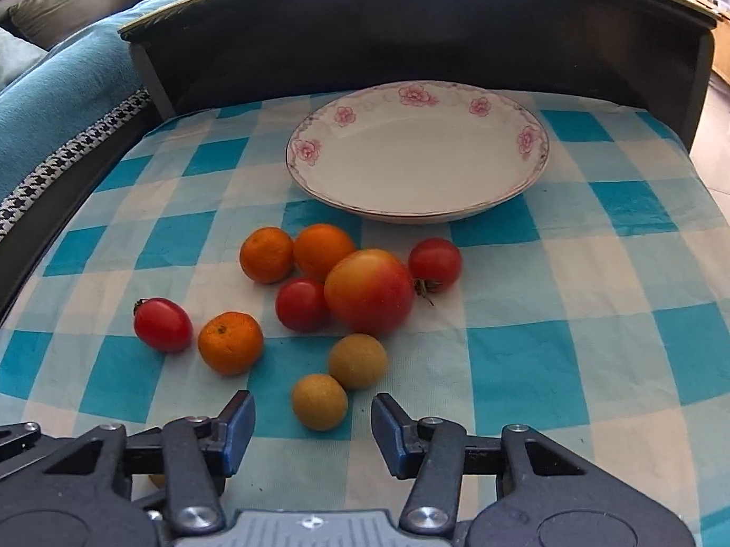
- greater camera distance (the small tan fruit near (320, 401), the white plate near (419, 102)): white plate
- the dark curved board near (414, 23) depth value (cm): 28
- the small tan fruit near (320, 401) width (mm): 24
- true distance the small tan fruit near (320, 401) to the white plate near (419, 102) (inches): 10
